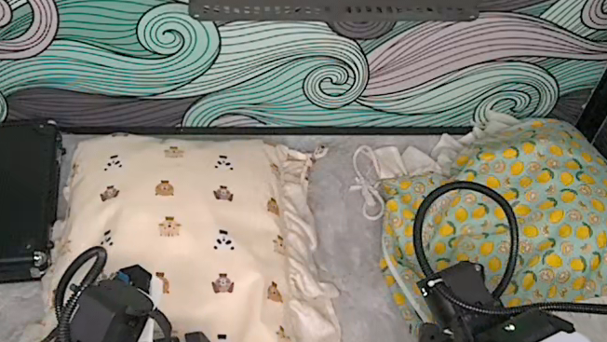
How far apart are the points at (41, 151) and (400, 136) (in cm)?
64.0
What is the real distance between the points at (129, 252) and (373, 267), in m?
0.379
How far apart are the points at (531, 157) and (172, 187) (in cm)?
56.2
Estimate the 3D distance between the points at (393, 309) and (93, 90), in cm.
65.0
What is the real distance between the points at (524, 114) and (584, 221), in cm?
33.5
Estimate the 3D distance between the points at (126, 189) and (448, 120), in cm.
63.9
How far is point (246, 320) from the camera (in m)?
0.895
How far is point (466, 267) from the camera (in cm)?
70.8
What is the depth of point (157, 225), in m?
0.940
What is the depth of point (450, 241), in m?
1.050
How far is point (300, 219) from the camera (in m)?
1.061
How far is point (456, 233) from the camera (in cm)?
106.1
